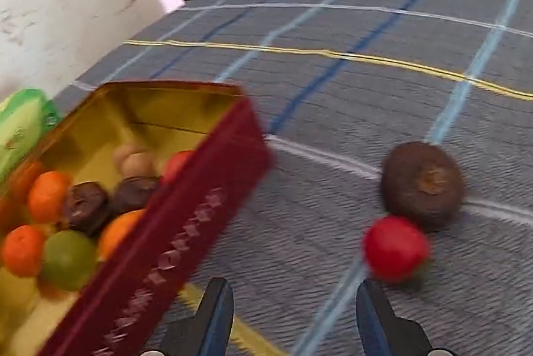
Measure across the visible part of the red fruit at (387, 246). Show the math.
Physical size ≈ 2.7 cm
Edges: (367, 229), (417, 271)
Apparent size = √((417 - 367)² + (271 - 229)²) = 65 px
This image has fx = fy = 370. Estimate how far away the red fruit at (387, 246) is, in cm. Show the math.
Depth = focal length × physical size / apparent size = 370 × 2.7 / 65 = 15.4 cm
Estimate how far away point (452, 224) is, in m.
0.168
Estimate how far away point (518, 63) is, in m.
0.237
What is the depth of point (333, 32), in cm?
33.6
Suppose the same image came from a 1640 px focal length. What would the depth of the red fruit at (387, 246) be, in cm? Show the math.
Depth = focal length × physical size / apparent size = 1640 × 2.7 / 65 = 68.1 cm
